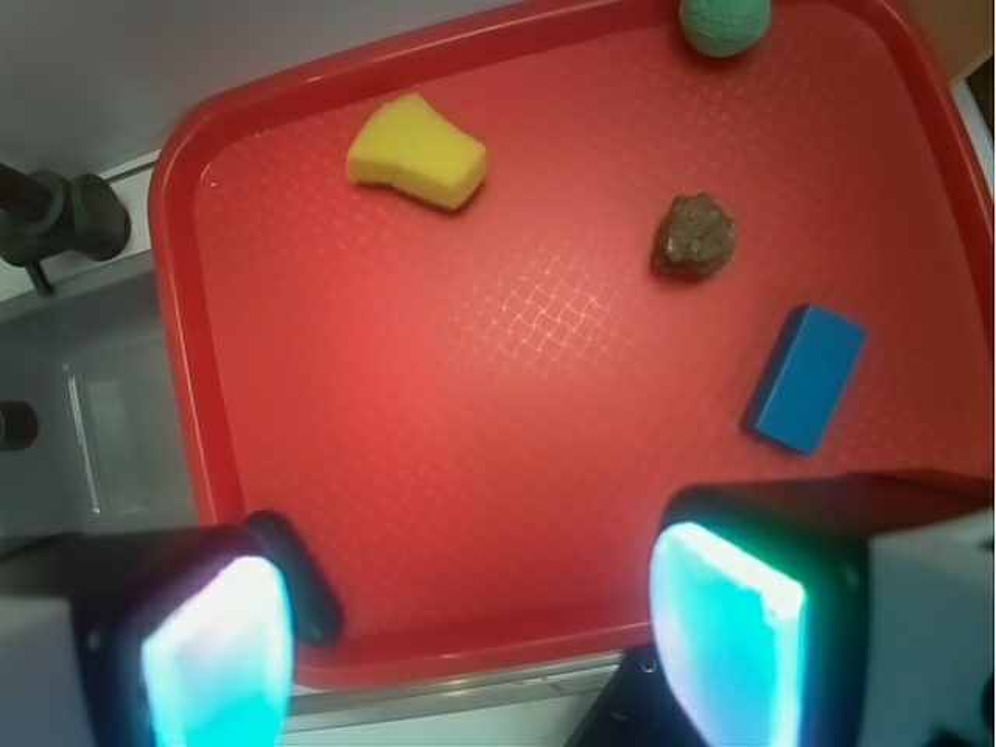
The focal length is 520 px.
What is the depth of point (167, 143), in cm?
25.6
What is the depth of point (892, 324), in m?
0.229
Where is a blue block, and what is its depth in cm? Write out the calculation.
Position in the image: (806, 378)
Edge pixels: (776, 444), (835, 314)
Size in pixels = √((835 - 776)² + (444 - 314)²) = 143 px
Real size ≈ 6.3 cm
Distance = focal length × real size / size in pixels = 520 × 6.3 / 143 = 22.9 cm
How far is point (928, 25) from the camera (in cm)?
21.7
